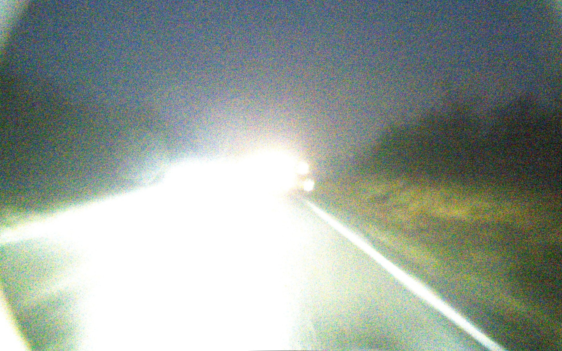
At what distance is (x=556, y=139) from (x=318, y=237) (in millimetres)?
7003

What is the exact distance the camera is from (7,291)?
6076 millimetres

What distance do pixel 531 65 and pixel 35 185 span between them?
21110 mm

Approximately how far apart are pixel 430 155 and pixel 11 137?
1958cm

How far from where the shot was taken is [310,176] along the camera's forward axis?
144 feet

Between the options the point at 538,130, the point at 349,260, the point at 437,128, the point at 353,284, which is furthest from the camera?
the point at 437,128

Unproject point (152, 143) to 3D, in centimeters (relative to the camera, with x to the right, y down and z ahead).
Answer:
(-1188, -251, 4206)

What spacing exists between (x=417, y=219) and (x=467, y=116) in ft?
21.9

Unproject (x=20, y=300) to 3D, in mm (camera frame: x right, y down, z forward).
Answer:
(-3150, 1450, 5613)

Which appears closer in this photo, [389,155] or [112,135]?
[389,155]

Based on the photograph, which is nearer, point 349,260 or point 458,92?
point 349,260

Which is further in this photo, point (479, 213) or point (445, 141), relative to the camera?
point (445, 141)

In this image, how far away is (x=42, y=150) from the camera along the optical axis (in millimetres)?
22804

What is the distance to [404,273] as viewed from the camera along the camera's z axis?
24.9 feet

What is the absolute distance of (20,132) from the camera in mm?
20794

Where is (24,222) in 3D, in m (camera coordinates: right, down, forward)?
(-8.42, 1.52, 15.23)

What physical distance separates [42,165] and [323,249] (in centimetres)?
1786

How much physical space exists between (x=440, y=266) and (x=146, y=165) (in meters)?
34.7

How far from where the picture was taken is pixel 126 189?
31.2m

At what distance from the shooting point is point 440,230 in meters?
13.9

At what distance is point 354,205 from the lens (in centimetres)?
2813

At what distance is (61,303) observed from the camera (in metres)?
5.52

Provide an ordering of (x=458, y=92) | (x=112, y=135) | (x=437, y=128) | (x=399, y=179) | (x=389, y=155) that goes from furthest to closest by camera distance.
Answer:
(x=112, y=135), (x=389, y=155), (x=399, y=179), (x=437, y=128), (x=458, y=92)
